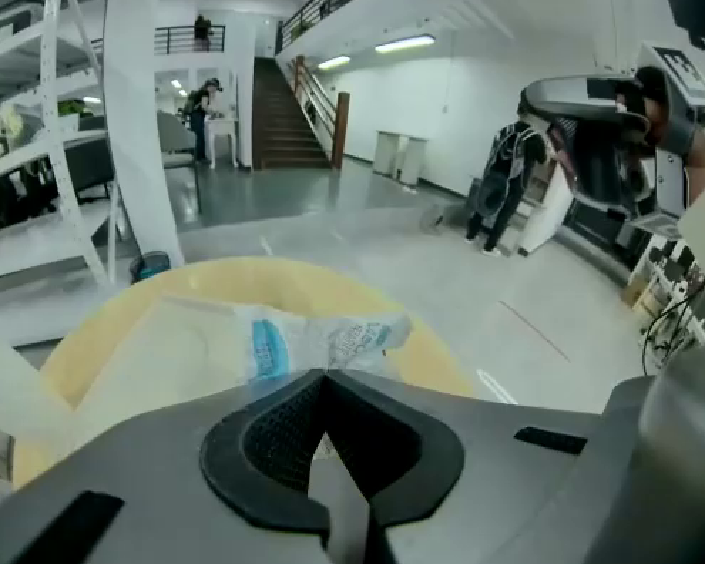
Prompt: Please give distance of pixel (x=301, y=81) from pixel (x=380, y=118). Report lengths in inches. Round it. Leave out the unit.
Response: 73

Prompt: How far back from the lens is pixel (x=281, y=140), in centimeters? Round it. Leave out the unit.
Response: 296

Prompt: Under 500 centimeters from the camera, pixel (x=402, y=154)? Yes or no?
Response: Yes.

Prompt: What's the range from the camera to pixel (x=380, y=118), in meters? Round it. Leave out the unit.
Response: 3.59

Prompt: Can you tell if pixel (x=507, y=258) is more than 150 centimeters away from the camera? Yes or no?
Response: Yes.

